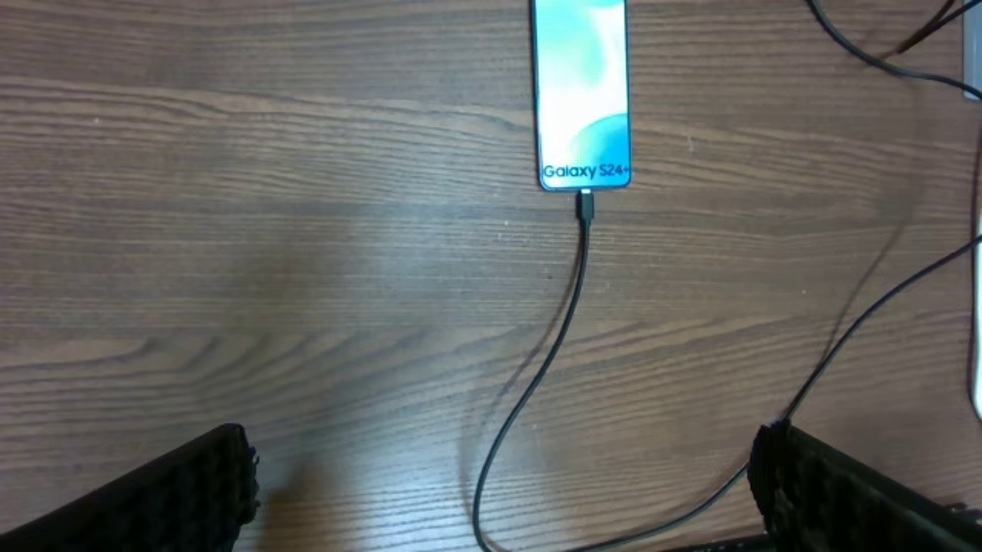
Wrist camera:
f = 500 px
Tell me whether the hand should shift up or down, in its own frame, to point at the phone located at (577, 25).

Go up.

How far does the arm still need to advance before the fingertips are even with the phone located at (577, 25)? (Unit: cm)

Estimated 34.6 cm.

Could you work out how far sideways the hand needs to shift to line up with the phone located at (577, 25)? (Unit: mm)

64 mm to the right, more or less.

